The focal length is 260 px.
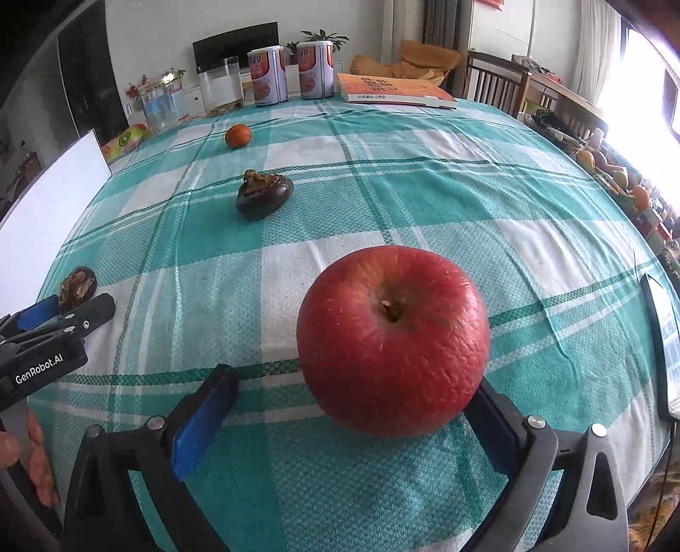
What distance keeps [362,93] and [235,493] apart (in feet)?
1.61

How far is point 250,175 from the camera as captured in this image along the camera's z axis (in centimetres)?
16.2

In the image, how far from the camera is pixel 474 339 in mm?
70

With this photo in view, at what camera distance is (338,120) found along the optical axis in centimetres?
29.7

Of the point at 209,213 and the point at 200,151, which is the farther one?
the point at 200,151

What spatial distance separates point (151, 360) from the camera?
0.366 ft

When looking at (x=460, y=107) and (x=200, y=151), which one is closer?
(x=200, y=151)

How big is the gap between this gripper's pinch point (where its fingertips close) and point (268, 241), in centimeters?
9.1

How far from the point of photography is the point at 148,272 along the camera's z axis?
0.15 meters

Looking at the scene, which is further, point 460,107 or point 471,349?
point 460,107

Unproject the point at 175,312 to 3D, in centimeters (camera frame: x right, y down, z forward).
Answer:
(-9.8, 1.2, 12.9)

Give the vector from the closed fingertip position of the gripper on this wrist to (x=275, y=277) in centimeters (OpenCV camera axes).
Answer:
(-4.0, -4.5, 1.4)

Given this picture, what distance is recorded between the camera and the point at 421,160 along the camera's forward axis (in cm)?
22.6

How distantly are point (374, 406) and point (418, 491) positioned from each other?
2.21 inches

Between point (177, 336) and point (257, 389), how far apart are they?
58 millimetres

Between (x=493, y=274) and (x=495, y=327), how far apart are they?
0.04m

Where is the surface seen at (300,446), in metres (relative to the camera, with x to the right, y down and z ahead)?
(-0.018, 0.063, 0.093)

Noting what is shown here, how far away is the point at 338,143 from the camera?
24.7cm

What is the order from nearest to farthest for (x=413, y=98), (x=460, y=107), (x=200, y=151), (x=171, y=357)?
1. (x=171, y=357)
2. (x=200, y=151)
3. (x=413, y=98)
4. (x=460, y=107)

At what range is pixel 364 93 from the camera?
1.110ft

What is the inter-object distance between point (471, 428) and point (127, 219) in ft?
1.06

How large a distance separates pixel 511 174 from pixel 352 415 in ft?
0.96

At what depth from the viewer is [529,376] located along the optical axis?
10.5cm

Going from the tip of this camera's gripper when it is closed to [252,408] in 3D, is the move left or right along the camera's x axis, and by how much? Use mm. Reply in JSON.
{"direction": "left", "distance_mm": 41}

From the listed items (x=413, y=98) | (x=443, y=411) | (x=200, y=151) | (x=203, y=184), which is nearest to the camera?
(x=443, y=411)

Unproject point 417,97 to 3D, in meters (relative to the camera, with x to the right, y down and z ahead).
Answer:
(0.127, -0.335, 0.346)

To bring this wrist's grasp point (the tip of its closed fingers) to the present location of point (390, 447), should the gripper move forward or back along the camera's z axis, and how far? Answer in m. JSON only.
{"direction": "back", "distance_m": 0.037}
